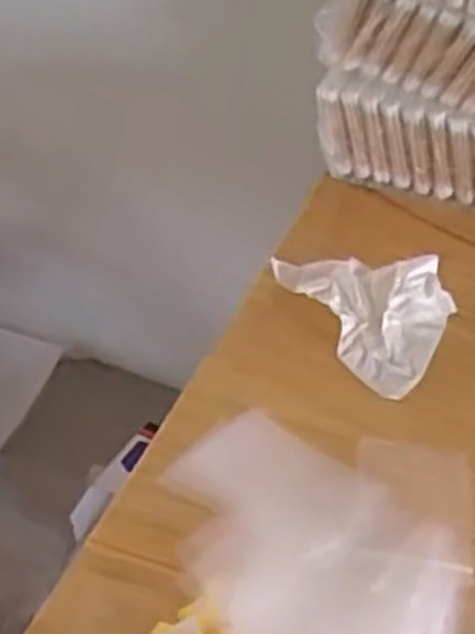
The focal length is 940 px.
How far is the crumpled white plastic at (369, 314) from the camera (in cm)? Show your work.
Edges: (277, 283), (442, 283)
Actual size ≈ 11.6 cm
Size in the image = 442 - 277 = 165 px
Depth = focal length × actual size / size in the image = 940 × 11.6 / 165 = 66.1 cm
